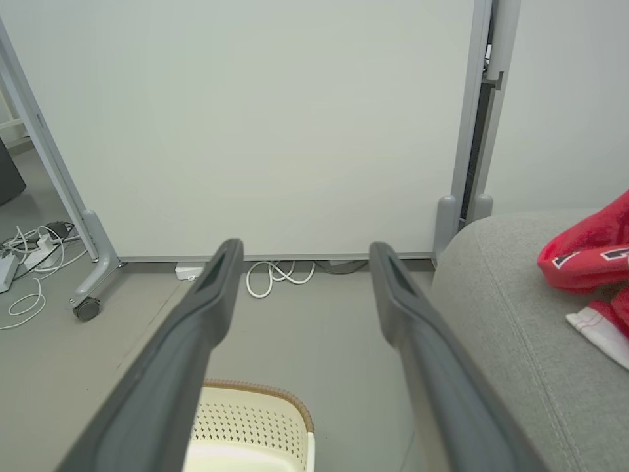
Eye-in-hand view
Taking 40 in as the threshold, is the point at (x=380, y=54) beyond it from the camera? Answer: no
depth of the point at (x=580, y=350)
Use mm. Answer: 261 mm or so.
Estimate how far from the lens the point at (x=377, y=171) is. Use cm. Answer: About 73.3 cm from the camera.
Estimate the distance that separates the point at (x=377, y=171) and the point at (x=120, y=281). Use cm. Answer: Somewhere around 84.5 cm.
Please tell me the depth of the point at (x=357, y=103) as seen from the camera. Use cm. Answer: 65.7 cm.
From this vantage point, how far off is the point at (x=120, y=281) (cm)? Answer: The depth is 98.1 cm.
